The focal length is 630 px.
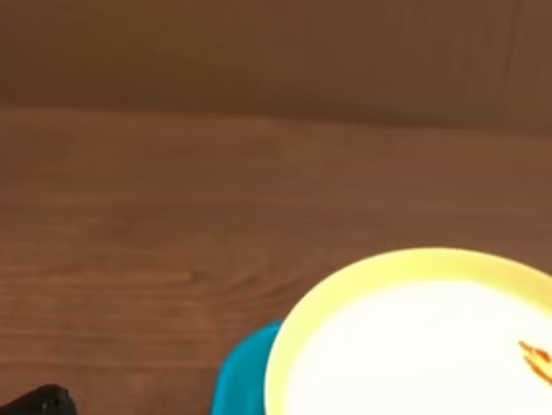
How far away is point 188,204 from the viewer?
484 millimetres

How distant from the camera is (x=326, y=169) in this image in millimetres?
528

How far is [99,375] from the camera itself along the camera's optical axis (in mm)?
342

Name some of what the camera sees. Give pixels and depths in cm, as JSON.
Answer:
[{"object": "yellow-green plate", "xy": [469, 400], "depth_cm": 29.8}]

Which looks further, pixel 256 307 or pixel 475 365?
pixel 256 307

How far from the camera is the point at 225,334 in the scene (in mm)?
365

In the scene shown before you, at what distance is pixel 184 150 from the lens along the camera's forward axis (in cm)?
56.0

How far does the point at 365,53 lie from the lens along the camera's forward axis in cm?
57.6

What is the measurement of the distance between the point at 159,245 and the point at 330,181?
0.486ft

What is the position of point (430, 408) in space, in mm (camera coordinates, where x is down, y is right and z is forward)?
(97, 75, 298)

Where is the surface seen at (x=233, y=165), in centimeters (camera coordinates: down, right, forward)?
(-3.5, -3.3, 53.6)

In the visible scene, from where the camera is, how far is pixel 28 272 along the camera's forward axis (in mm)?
417

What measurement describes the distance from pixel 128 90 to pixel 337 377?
0.41m

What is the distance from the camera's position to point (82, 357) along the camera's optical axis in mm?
353

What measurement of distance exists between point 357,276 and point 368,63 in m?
0.30

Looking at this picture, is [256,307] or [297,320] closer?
[297,320]

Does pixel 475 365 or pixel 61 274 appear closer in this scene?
pixel 475 365

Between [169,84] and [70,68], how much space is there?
91 millimetres
